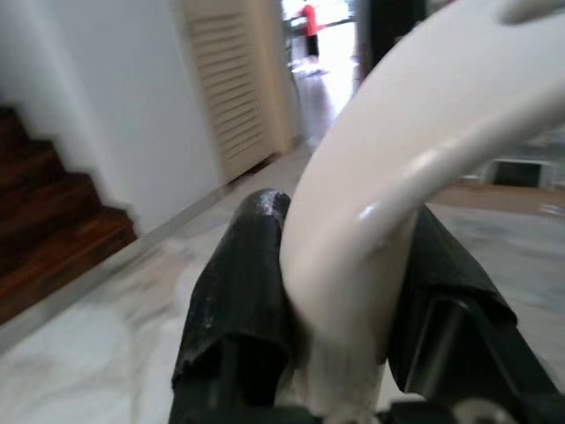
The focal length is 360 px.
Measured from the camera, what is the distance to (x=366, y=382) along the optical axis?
6.8cm

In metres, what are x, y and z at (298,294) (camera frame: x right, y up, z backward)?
(0.003, -0.014, -0.058)

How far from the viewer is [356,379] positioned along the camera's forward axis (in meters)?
0.067

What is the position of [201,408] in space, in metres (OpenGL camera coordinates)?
(-0.013, -0.034, -0.060)

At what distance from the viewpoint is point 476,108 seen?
54mm

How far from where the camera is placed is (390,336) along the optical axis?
0.224 feet

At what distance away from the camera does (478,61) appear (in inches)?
2.00

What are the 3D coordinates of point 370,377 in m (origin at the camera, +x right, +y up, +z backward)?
(0.017, -0.033, -0.069)

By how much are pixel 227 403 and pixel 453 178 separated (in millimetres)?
56

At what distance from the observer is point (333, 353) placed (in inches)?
2.56

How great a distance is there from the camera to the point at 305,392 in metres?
0.068

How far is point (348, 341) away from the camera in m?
0.065

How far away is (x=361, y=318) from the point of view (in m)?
0.062
